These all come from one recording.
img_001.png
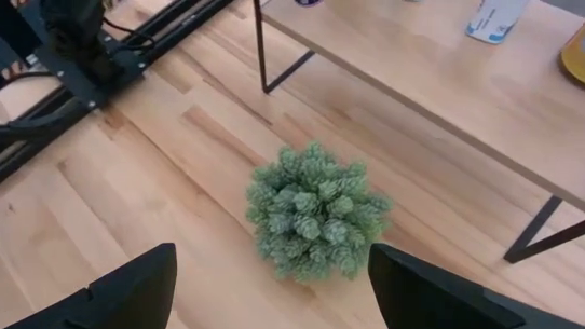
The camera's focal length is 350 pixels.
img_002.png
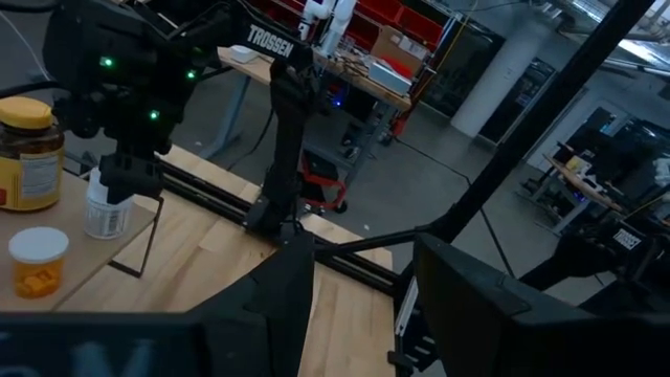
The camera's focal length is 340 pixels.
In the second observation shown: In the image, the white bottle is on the left.
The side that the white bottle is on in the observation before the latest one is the right.
